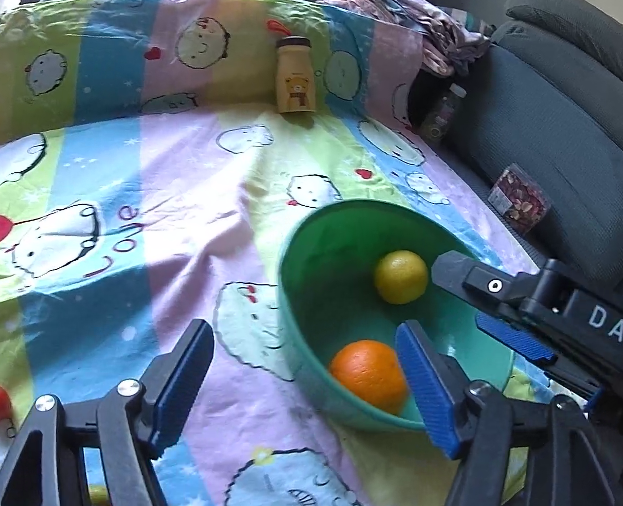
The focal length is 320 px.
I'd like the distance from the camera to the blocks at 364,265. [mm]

Blocks not visible

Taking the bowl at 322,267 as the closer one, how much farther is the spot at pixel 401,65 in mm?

292 millimeters

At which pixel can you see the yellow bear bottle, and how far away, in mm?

295,80, 463 millimeters

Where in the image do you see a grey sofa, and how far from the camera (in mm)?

565,139, 512 millimeters

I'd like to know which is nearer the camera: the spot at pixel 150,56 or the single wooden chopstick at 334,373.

Single wooden chopstick not found

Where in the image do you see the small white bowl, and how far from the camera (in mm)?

Not in this picture

